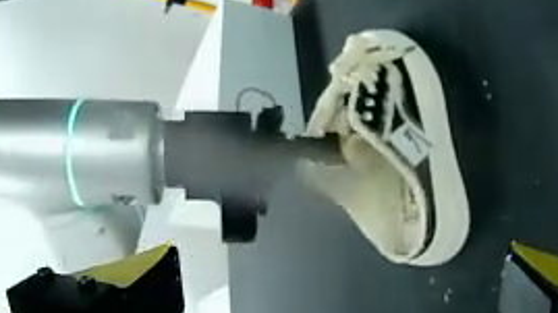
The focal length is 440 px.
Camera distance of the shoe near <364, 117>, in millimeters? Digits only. 385
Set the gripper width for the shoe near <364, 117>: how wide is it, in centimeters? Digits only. 13.9
